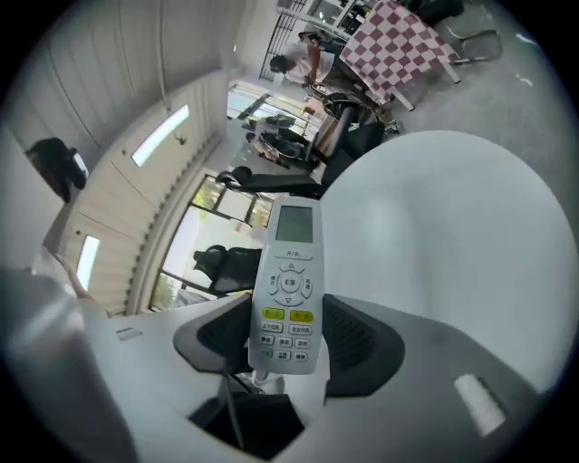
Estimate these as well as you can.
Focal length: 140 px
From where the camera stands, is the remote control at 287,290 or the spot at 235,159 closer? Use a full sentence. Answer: Looking at the remote control at 287,290 and the spot at 235,159, the camera sits closer to the remote control at 287,290.
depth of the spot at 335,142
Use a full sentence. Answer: The camera sees the spot at 335,142 at a depth of 0.48 meters.
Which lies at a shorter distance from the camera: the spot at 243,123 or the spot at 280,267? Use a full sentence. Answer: Comparing the spot at 243,123 with the spot at 280,267, the nearer to the camera is the spot at 280,267.
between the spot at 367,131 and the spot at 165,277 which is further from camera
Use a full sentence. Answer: Of the pair the spot at 367,131 and the spot at 165,277, the one farther out is the spot at 165,277.
